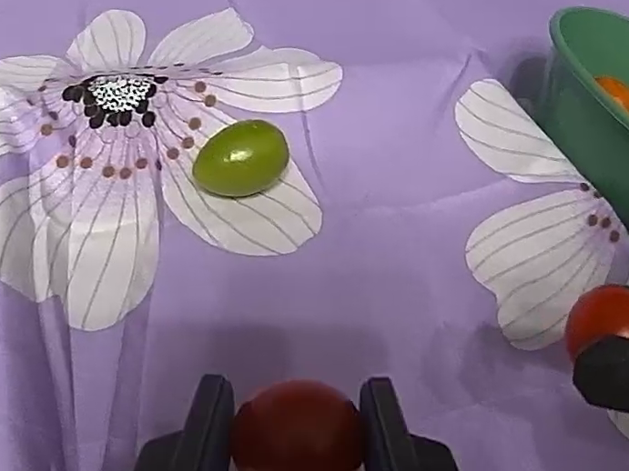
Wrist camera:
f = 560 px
Someone wants to drag the dark red tomato seen at column 298, row 442 to the bowl seen at column 593, row 115. Do they drag it right or left in the picture?
Answer: right
If the robot picked up the dark red tomato seen at column 298, row 442 and carried it to the lone fruit seen at column 241, row 157, would that object end up farther from the camera or closer to it than where it started?
Answer: farther
Is the 10 cm finger gap too small to fit the lone fruit seen at column 241, row 157? Answer yes or no.
Answer: no
With the bowl seen at column 593, row 115 as the goal, is the required motion of the lone fruit seen at column 241, row 157 to the left or to the right in the image?
Answer: right
Up or down in the image: which way must the bowl seen at column 593, row 115 move to reach the dark red tomato seen at column 298, row 442?
Answer: down
Against the dark red tomato seen at column 298, row 442, is the bowl seen at column 593, row 115 nearer to or farther from the camera? Reply closer or farther.
Answer: farther
